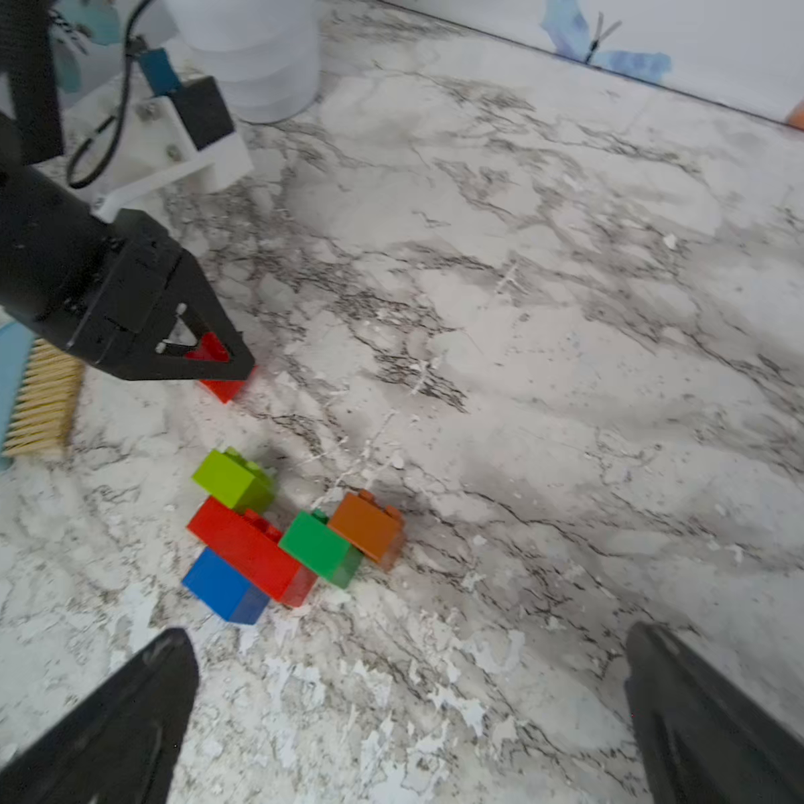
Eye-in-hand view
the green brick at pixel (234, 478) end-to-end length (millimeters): 41
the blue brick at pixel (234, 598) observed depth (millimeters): 211
